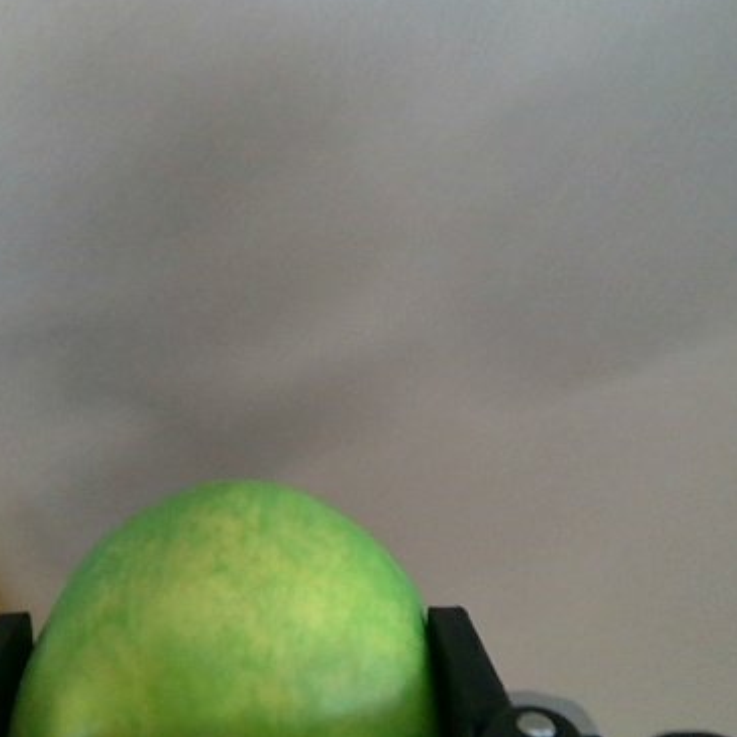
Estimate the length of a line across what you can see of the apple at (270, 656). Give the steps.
Physical size ≈ 6.8 cm
Opposite edges: (31, 656), (429, 656)
Apparent size = 429 − 31 = 398 px
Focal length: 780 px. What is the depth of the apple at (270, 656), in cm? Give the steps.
Depth = focal length × physical size ÷ apparent size = 780 × 6.8 ÷ 398 = 13.3 cm
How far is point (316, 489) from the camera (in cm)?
30.5
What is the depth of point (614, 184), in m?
0.25
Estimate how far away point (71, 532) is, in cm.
31.9
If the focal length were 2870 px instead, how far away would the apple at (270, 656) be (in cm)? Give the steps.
Depth = focal length × physical size ÷ apparent size = 2870 × 6.8 ÷ 398 = 49.0 cm
